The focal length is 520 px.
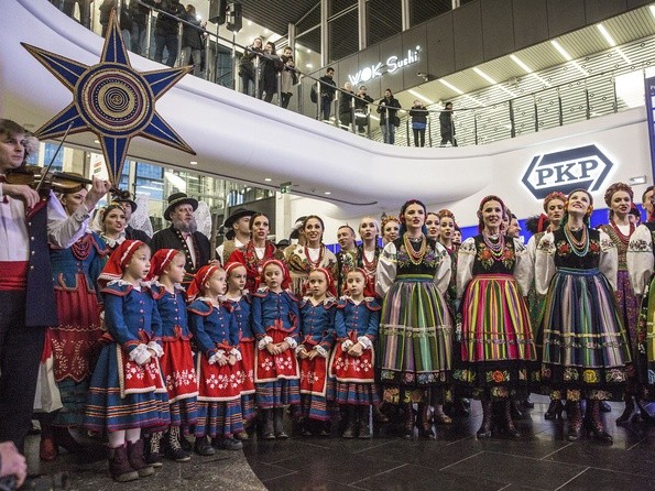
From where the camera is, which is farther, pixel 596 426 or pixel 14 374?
pixel 596 426

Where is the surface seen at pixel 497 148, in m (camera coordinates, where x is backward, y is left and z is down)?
(-11.27, -3.66, -2.10)

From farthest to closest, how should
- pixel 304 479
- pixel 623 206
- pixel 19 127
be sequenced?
pixel 623 206
pixel 304 479
pixel 19 127

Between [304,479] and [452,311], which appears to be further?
[452,311]

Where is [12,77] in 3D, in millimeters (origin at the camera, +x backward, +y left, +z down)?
(-5701, 3404, -1816)

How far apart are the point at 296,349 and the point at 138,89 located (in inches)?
81.7

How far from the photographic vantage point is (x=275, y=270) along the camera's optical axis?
3920mm

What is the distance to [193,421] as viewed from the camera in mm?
3131

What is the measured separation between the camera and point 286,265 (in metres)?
4.39

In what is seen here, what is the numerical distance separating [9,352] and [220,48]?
24.3 feet

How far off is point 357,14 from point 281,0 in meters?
2.37

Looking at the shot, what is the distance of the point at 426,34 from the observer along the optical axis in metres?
13.7

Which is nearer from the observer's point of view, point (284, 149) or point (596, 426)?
point (596, 426)

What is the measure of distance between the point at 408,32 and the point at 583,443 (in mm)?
13016

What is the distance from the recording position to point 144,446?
3.16 metres

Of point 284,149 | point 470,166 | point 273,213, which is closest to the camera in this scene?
point 284,149

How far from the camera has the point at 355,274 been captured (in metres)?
3.98

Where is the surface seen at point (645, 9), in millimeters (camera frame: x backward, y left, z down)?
(-10105, -6173, -4580)

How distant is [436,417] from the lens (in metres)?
4.15

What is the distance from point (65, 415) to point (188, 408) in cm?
66

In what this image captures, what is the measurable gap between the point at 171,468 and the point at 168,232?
1.96 metres

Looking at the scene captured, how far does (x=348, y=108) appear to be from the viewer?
1096cm

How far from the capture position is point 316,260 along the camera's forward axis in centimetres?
464
